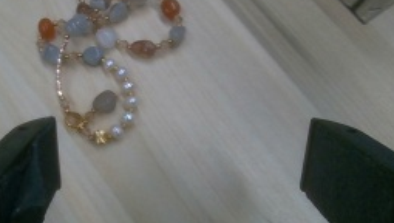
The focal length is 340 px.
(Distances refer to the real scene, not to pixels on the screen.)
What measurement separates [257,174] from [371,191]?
2.64 inches

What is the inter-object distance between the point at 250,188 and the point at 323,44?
7.5 cm

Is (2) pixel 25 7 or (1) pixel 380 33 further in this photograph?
(1) pixel 380 33

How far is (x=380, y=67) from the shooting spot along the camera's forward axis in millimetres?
164

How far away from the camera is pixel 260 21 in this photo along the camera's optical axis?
0.162 metres

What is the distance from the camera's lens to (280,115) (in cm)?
15.0

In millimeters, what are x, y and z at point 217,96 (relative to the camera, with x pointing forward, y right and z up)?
(148, 8, 6)

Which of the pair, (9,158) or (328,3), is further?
(328,3)

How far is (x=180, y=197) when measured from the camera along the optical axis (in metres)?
0.134

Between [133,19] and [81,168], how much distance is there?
0.072 m

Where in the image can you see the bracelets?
(108,44)

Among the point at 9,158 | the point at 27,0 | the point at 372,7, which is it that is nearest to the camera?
the point at 9,158

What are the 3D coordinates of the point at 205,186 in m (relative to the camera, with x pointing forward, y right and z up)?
(0.137, 0.003, -0.030)

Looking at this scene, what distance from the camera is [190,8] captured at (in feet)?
0.522

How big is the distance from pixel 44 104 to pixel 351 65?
138mm

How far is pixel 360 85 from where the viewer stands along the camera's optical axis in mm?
160

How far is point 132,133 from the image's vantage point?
0.455 feet

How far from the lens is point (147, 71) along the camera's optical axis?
0.483 ft
